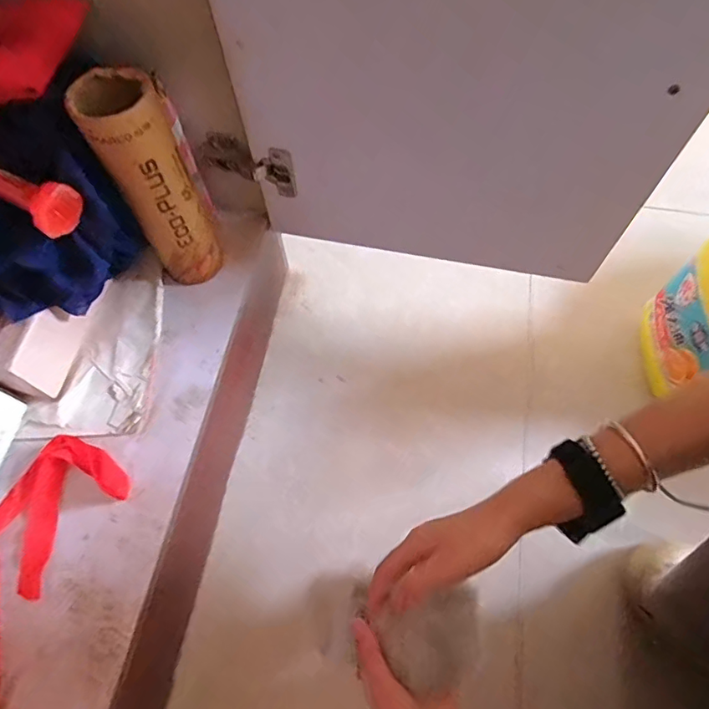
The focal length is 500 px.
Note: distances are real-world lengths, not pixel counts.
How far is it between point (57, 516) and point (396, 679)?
1.060 feet

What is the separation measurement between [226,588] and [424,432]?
29.0 centimetres

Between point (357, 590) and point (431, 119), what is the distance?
16.96 inches

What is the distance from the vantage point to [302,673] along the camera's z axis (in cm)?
53.2

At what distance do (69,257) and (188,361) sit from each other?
0.143m

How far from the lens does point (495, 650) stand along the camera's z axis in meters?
0.531

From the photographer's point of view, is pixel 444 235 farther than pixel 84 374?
Yes

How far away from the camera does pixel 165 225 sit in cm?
46.4

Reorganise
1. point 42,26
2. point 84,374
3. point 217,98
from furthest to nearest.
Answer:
point 84,374, point 217,98, point 42,26

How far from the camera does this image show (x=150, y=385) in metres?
0.501

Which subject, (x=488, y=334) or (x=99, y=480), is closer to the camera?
(x=99, y=480)

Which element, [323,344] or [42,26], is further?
[323,344]

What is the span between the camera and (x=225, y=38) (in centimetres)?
39.8

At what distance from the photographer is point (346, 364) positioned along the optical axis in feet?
2.167

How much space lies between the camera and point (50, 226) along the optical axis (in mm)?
395

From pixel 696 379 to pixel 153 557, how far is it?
0.450m

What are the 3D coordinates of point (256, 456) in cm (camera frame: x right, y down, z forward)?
(-11.9, 12.4, 60.6)

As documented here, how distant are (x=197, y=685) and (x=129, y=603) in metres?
0.165

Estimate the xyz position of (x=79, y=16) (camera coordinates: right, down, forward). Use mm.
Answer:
(-206, -253, 375)

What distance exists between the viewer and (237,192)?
1.898 ft

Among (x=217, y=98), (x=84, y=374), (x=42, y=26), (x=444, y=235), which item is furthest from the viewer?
(x=444, y=235)

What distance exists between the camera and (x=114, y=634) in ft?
1.353

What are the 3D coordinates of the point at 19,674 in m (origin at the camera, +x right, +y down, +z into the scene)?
(-0.266, 0.254, 0.398)
